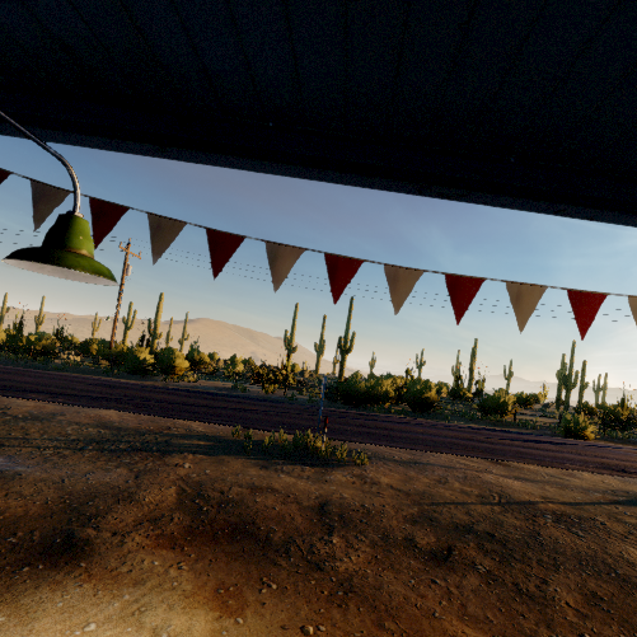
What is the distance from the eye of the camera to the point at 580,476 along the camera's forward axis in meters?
10.2

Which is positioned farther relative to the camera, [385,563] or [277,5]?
[385,563]

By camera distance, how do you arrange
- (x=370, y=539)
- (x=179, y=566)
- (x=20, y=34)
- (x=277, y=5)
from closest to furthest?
(x=277, y=5), (x=20, y=34), (x=179, y=566), (x=370, y=539)

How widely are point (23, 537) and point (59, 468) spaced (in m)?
2.44

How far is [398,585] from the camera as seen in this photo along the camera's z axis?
4195 millimetres

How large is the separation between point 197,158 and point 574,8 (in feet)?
9.37

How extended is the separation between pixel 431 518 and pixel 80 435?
24.3 ft

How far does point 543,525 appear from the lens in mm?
6228

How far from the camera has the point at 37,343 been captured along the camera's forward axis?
2556cm

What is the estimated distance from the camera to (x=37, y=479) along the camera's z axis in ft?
20.2

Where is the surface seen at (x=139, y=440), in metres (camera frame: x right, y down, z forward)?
(-3.83, 2.69, 8.94)

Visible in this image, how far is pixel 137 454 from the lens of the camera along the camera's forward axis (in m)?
7.91

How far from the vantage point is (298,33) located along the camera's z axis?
2.57 metres

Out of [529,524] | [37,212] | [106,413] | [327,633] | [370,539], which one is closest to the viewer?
[327,633]

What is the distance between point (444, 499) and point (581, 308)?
526 cm

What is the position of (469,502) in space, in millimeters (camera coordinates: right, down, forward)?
(2797, 3414, 7029)

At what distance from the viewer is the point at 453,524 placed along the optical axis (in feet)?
19.5

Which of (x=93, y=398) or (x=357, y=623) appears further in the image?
(x=93, y=398)

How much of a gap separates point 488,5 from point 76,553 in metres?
5.61

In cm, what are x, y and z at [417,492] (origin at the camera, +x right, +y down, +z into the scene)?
(191, 334, 737)

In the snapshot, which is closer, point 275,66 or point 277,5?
point 277,5

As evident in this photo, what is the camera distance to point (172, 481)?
6629 millimetres

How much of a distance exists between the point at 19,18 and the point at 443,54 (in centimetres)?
270
